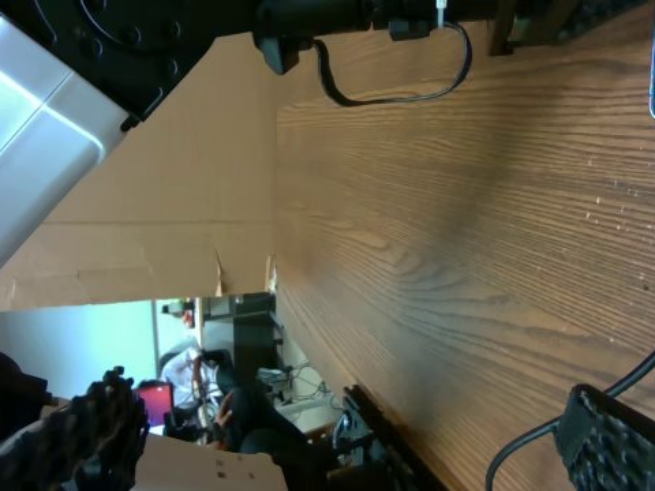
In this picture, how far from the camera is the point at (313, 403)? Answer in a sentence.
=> The depth is 282.4 centimetres.
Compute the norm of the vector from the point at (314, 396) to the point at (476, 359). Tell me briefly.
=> Best guess: 277.0 centimetres.
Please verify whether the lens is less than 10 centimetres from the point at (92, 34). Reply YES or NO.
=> NO
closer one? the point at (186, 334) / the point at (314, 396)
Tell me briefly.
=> The point at (314, 396), by the look of it.
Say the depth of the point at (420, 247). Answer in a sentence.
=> It's roughly 42.1 centimetres from the lens.
